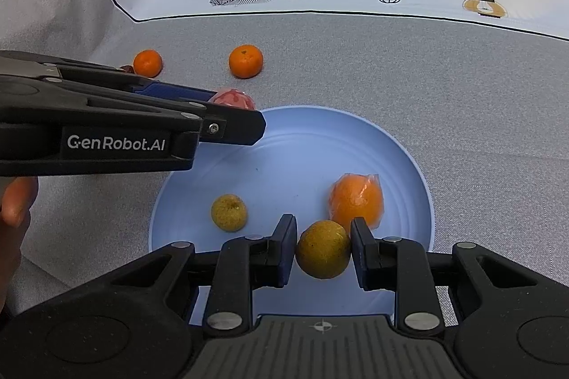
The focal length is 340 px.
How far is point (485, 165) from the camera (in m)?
0.259
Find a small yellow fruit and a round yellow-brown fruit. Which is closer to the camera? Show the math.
Small yellow fruit: at (229, 213), depth ≈ 22.9 cm
Round yellow-brown fruit: at (324, 255), depth ≈ 12.3 cm
Comparison: 12.3 < 22.9
Closer: round yellow-brown fruit
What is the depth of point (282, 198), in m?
0.255
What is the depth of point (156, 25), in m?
0.459
